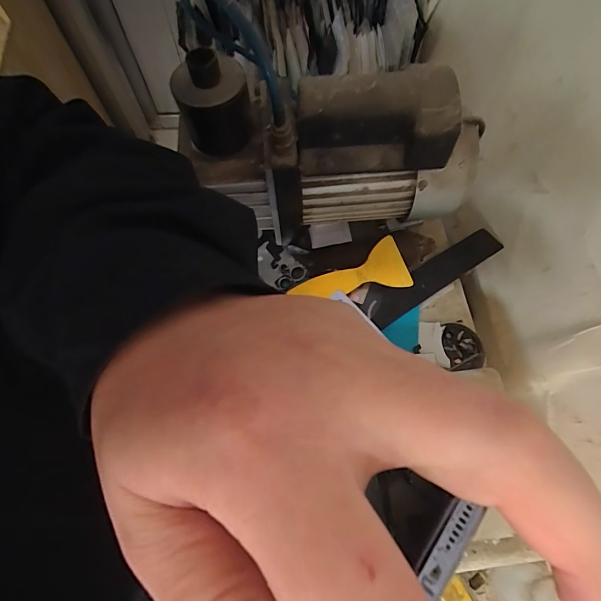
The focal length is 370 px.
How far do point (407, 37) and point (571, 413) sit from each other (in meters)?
0.573

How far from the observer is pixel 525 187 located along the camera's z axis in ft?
1.291

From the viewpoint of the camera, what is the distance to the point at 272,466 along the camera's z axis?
7.4 centimetres

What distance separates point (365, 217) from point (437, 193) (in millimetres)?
72

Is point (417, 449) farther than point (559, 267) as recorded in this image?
No

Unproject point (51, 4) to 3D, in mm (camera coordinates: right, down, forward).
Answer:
(-690, -820, 1032)

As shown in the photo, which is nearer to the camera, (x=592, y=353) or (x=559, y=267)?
(x=592, y=353)

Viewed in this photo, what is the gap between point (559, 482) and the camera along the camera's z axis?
0.075 metres

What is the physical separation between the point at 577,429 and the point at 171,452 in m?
0.403

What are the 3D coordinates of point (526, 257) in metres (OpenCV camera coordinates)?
(0.248, -0.047, 0.408)

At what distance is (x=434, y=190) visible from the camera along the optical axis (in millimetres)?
354

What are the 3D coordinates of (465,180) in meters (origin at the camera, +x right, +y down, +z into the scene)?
(0.153, -0.112, 0.346)

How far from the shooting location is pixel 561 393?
37.1cm

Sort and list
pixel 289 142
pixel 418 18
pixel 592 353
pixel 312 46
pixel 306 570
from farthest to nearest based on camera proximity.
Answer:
pixel 312 46 > pixel 418 18 > pixel 592 353 > pixel 289 142 > pixel 306 570

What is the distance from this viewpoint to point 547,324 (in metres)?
0.381

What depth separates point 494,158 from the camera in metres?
0.453

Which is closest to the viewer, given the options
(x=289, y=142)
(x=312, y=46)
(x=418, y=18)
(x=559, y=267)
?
(x=289, y=142)

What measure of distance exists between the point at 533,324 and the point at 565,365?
0.189ft

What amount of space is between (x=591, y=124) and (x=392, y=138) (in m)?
0.168

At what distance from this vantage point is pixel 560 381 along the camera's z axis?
0.369 m

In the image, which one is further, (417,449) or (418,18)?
(418,18)

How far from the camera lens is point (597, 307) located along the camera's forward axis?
32.0cm

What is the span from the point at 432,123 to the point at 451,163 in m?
0.053
